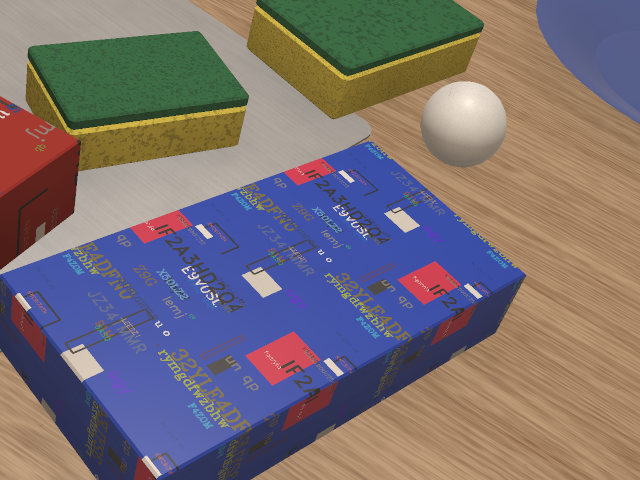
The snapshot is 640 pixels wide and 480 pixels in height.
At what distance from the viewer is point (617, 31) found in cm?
65.2

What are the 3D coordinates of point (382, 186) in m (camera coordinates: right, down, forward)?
(0.026, -0.022, 0.411)

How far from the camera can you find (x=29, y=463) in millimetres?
322

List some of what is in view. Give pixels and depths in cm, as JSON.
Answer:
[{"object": "sponge", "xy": [137, 96], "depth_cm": 42.7}]

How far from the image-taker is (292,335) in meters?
0.338

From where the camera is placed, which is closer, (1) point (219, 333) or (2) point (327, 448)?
(1) point (219, 333)

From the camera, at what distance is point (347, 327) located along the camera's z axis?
0.347 m

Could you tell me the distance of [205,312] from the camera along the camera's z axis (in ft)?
1.103

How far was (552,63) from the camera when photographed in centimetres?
60.7

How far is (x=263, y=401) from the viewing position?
31.4 cm

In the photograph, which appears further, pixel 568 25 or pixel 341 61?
pixel 568 25

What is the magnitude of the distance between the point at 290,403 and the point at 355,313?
0.050 meters

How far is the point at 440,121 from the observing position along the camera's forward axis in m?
0.476

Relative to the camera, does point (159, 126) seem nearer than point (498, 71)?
Yes

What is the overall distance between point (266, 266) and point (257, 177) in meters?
0.103

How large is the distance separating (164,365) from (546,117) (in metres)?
0.321

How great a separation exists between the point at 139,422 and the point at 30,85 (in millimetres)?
205

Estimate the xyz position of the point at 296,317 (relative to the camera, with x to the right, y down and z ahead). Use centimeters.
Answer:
(-0.8, 2.7, 34.5)
